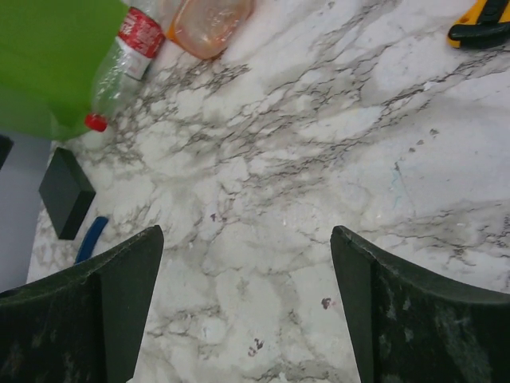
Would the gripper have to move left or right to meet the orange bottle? left
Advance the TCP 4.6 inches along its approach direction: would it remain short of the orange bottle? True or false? true
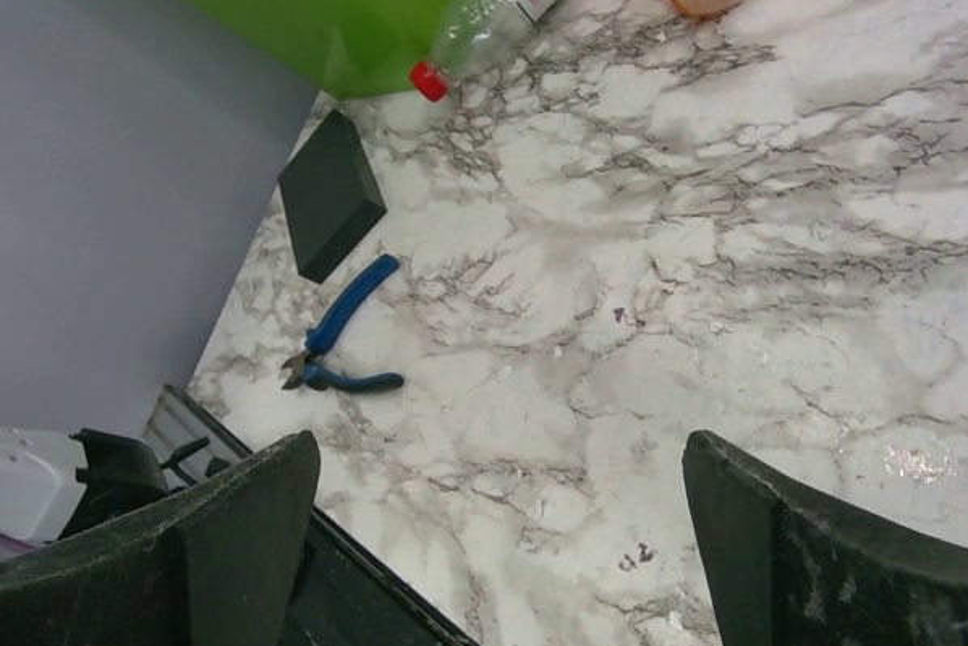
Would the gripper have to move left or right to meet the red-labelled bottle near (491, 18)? left
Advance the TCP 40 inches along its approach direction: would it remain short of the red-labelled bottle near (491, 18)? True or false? false
